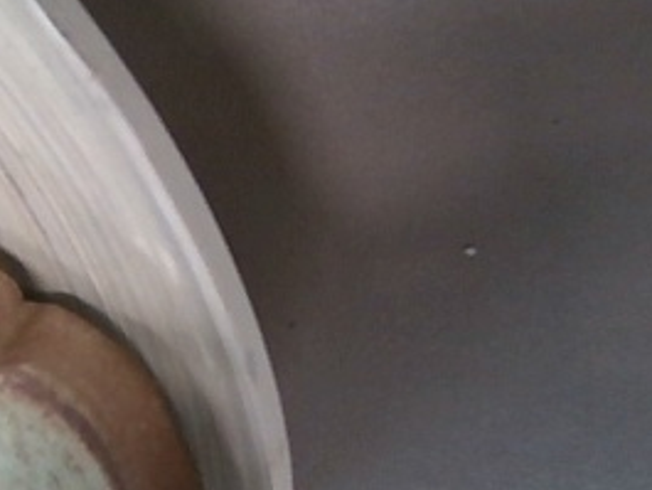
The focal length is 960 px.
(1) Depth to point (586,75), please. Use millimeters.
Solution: 148 millimeters
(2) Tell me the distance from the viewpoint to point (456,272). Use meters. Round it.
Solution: 0.17 meters
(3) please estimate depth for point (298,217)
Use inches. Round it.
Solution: 7 inches
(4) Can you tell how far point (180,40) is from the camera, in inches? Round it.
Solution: 6 inches
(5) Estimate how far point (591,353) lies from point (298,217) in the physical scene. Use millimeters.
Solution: 55 millimeters
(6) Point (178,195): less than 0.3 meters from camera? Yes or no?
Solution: Yes
